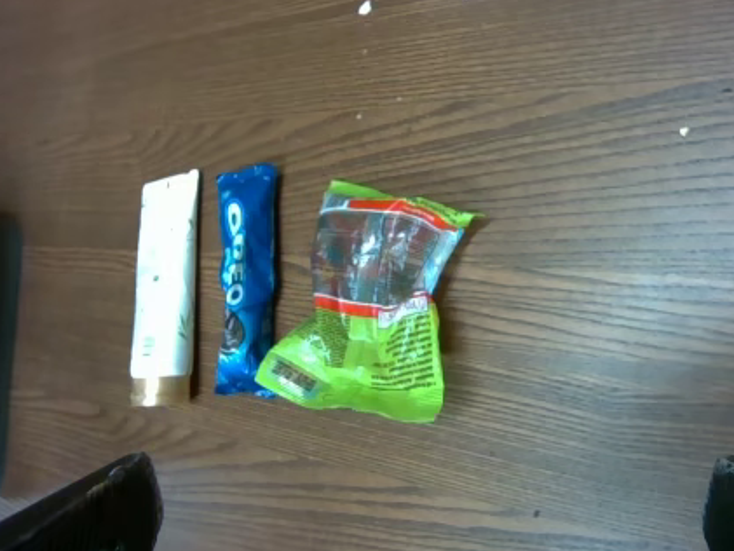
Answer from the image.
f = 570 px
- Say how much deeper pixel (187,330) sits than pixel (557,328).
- 6.3 inches
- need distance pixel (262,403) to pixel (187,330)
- 3.8 inches
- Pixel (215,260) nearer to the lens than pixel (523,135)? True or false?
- false
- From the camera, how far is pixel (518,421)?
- 14.7 inches
